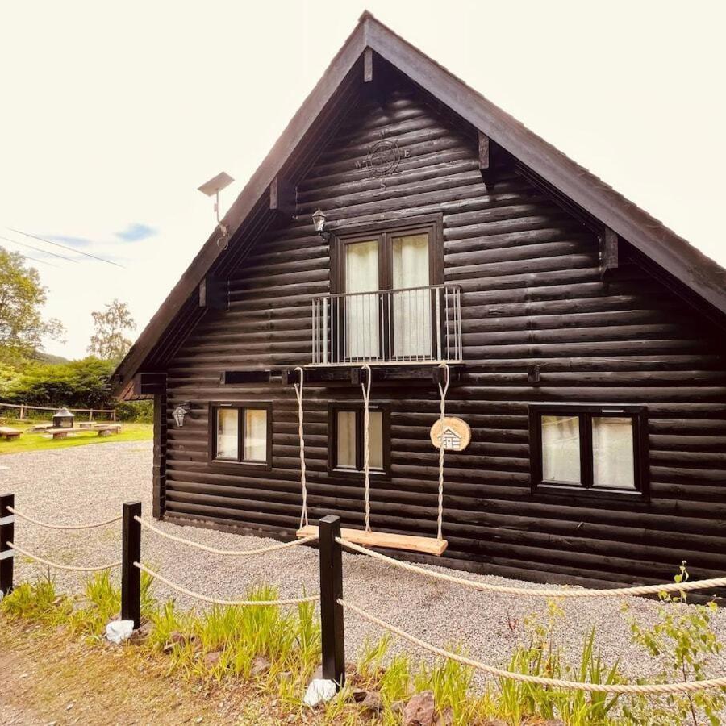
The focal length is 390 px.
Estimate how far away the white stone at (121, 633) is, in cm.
387.1
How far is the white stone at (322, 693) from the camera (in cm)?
293.4
